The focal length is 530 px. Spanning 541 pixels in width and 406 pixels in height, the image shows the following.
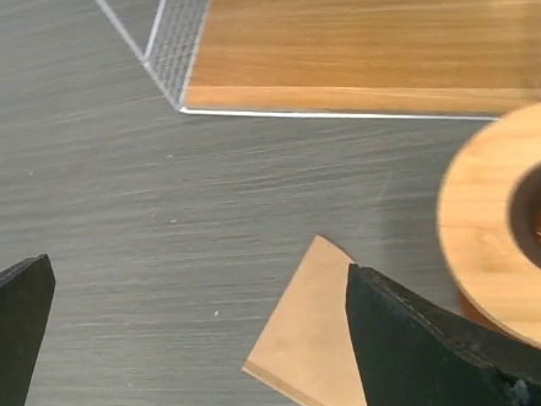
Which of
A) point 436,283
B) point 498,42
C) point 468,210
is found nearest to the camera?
point 468,210

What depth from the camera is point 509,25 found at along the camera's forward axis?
1.425 feet

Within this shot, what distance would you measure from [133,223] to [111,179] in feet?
0.177

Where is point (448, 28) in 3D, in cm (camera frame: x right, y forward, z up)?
(14.0, 44.6, 13.9)

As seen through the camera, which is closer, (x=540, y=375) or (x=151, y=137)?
(x=540, y=375)

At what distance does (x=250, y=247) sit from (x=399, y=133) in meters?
0.149

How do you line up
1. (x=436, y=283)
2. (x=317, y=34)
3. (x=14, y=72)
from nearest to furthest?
(x=436, y=283) < (x=317, y=34) < (x=14, y=72)

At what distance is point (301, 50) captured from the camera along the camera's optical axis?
18.60 inches

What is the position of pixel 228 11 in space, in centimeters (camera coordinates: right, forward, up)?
(-4.1, 50.9, 18.3)

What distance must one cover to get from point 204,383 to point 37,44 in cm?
42.4

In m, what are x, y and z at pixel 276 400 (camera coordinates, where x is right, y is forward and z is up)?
(0.004, 0.387, -0.144)

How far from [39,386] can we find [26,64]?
1.164ft

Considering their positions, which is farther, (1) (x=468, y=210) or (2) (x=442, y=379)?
(1) (x=468, y=210)

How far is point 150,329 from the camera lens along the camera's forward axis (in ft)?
1.406

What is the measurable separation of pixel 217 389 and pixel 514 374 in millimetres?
353

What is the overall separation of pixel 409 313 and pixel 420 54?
37.5 centimetres

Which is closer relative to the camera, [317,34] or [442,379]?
[442,379]

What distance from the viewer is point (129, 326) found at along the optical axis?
1.425 ft

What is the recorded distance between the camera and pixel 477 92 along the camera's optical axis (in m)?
0.421

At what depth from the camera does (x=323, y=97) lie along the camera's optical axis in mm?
452

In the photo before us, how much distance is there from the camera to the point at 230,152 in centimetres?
46.9

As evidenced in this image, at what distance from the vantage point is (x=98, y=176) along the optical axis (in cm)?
49.6

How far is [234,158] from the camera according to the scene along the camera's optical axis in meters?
0.467
